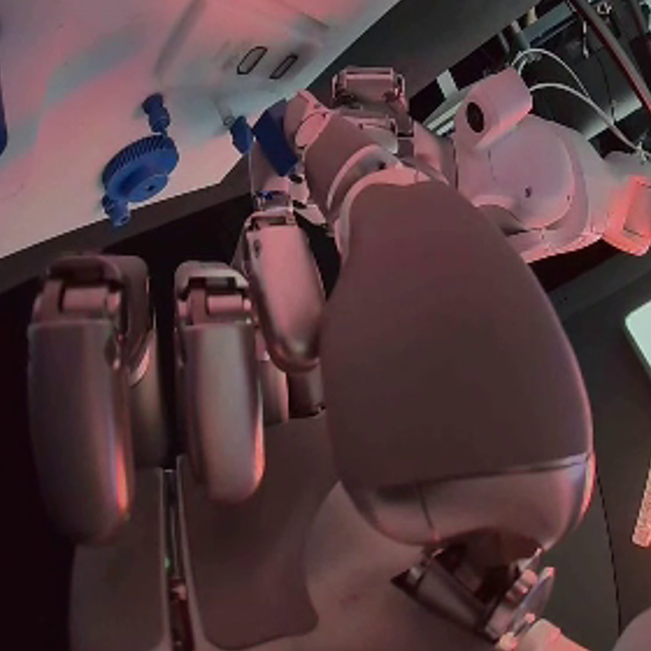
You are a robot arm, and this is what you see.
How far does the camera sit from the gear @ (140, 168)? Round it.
0.19 m.

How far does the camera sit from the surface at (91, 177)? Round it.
0.18 m.

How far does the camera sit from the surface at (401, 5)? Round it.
0.21 m.

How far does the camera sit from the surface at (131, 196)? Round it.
0.20 m.

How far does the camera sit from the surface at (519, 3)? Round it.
0.33 m.

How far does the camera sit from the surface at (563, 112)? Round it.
0.96 m.

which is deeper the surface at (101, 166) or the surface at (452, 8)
The surface at (452, 8) is the more distant one.

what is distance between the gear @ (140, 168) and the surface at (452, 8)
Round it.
Straight line: 0.35 m.

